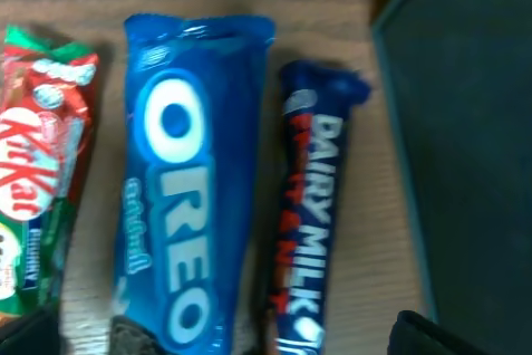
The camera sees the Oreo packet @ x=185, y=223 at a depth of one hundred nineteen millimetres.
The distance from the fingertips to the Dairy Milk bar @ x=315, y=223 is fifty-five millimetres.
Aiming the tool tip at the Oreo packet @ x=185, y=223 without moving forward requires eleven millimetres to the left and thirteen millimetres up.
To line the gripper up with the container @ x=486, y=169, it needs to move eighty-five millimetres to the right.
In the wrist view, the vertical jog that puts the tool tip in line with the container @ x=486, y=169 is thirty-one millimetres up.
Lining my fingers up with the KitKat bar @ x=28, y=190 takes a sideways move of sixty-nine millimetres to the left.
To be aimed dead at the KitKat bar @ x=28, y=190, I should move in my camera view up.
